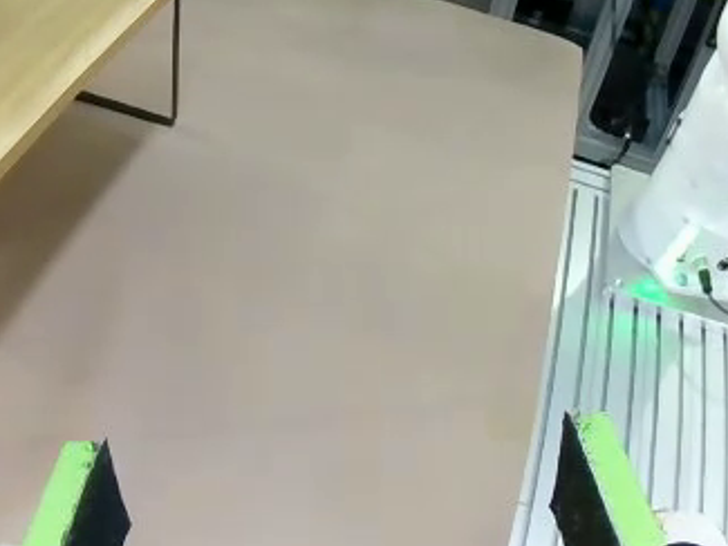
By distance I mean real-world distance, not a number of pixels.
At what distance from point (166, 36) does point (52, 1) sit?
0.892 ft

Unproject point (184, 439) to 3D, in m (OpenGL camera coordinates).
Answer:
(-0.124, -0.119, -0.557)

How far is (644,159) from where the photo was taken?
2.195 metres

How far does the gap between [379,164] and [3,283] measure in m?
0.371

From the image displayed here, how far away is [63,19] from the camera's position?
1.954ft

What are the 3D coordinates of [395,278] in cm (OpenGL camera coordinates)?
(2.7, -0.5, -69.3)

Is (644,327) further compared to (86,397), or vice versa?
(644,327)

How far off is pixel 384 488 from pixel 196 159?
364mm

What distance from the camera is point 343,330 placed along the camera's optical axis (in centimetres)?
64.7

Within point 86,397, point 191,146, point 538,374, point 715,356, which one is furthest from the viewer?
point 715,356

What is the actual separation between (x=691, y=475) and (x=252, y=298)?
18.94 inches

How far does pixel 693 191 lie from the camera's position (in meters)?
0.874

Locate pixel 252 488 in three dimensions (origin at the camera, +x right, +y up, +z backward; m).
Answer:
(-0.074, -0.149, -0.541)

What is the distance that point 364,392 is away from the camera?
61.1 centimetres

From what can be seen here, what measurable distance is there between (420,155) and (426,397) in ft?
0.939

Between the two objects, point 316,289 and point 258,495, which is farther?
point 316,289

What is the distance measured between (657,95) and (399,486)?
205.7cm

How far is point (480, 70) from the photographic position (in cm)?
93.9

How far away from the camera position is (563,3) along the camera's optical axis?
8.808 ft

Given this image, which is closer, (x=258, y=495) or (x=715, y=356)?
(x=258, y=495)

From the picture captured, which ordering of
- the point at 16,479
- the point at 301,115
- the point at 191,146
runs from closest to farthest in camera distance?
the point at 16,479 < the point at 191,146 < the point at 301,115

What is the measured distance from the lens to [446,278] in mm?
704

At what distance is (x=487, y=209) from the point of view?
0.772m
